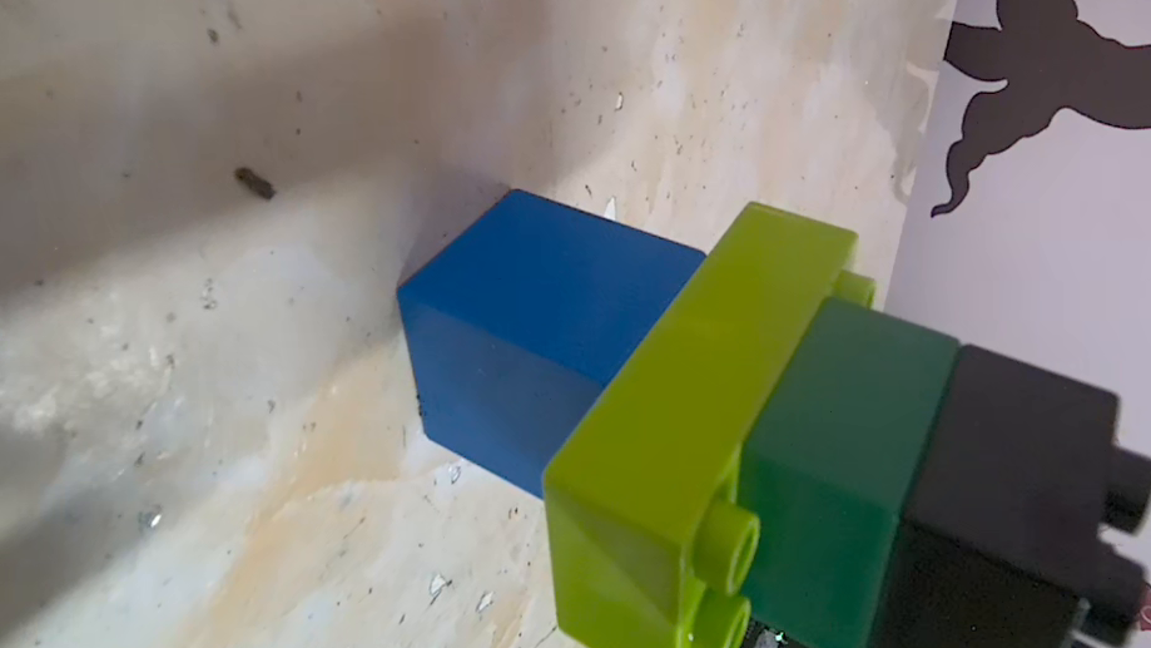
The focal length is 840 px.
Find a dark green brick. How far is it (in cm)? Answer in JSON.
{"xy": [838, 440], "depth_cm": 10.3}
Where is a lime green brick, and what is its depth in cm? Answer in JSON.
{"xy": [654, 539], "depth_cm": 9.5}
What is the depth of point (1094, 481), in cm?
9.8
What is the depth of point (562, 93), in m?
0.156
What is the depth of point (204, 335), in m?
0.100
